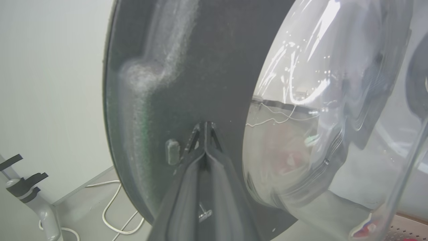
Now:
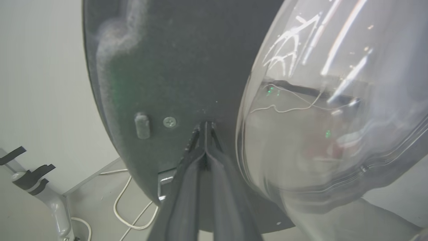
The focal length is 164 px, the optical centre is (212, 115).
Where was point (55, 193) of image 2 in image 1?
[46, 202]
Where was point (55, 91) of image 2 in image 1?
[54, 103]
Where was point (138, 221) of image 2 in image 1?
[126, 227]
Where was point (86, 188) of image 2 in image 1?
[74, 201]
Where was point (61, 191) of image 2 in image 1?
[51, 201]
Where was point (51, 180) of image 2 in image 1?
[43, 189]
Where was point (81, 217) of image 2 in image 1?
[69, 227]
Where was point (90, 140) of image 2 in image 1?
[81, 150]
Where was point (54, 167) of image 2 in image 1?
[47, 176]
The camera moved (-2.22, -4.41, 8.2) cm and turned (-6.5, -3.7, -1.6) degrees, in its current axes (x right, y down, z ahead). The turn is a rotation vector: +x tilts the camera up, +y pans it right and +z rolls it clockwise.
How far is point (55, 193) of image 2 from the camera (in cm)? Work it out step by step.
In image 1: (46, 202)
Lens distortion: too large to triangulate
Depth by eye ≈ 56.5 cm
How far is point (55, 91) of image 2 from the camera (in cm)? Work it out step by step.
In image 1: (54, 103)
Lens distortion: too large to triangulate
Depth by eye ≈ 47.9 cm
